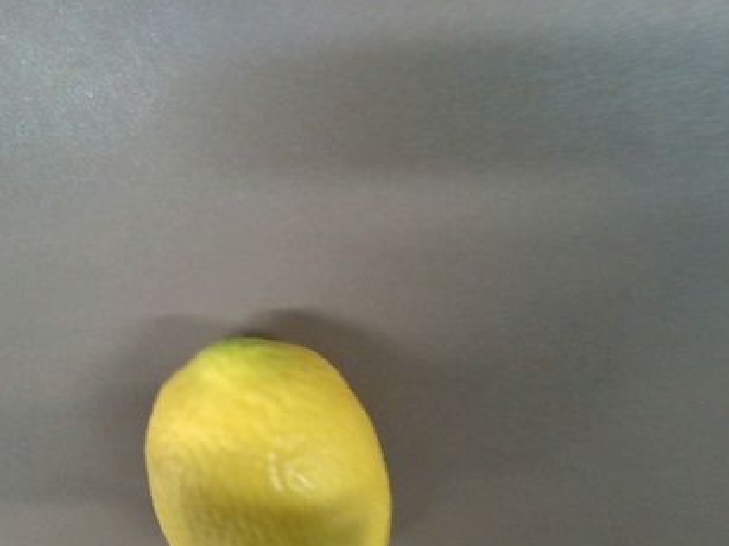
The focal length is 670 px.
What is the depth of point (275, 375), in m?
0.168
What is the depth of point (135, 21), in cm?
17.4
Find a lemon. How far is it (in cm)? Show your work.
Position in the image: (266, 472)
Endpoints: (154, 507), (380, 451)
Size in pixels = sqrt((380 - 154)^2 + (507 - 451)^2) = 233 px
Actual size ≈ 6.1 cm
Depth = focal length * actual size / size in pixels = 670 * 6.1 / 233 = 17.5 cm
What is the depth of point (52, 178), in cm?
18.9
